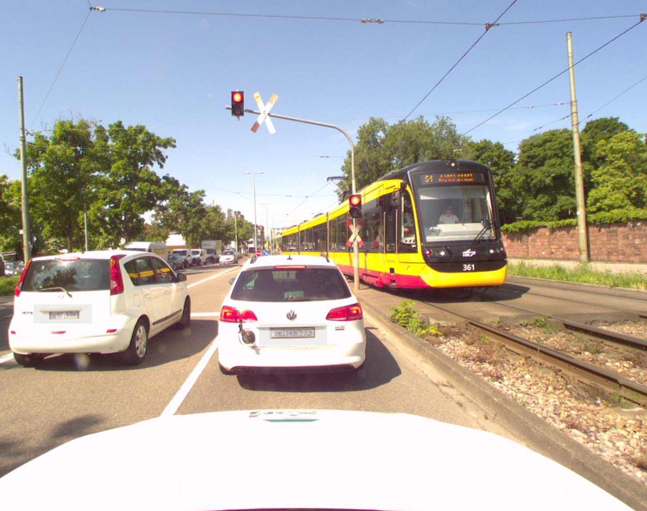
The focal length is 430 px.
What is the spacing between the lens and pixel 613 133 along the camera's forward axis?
8578cm

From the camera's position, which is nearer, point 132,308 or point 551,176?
point 132,308

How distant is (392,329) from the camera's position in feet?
25.2

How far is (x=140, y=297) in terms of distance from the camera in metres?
5.76

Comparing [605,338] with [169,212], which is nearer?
[605,338]

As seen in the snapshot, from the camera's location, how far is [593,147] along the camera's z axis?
274 feet

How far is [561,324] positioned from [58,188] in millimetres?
23308

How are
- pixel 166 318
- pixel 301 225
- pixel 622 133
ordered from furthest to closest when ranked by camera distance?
pixel 622 133, pixel 301 225, pixel 166 318

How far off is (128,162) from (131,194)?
5.58 meters

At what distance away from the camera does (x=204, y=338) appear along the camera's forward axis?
7187 mm

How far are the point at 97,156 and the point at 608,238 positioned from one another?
1069 inches

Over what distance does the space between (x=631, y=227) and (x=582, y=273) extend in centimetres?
698

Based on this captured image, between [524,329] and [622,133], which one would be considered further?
[622,133]

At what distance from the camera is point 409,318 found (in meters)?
7.85

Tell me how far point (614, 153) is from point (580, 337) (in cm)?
8083

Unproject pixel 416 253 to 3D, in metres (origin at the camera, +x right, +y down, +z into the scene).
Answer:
(2.29, -0.05, 11.30)

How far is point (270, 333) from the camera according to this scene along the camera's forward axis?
4.69 metres

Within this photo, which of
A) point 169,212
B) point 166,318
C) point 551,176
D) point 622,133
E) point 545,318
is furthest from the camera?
point 551,176

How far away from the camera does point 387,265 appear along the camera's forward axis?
40.9 feet

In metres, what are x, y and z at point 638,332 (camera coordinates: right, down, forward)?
(4.76, 1.15, 7.22)

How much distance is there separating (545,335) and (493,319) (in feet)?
5.65

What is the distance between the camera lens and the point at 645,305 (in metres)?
9.24

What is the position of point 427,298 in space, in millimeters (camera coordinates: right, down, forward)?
(2507, 1052, 11156)
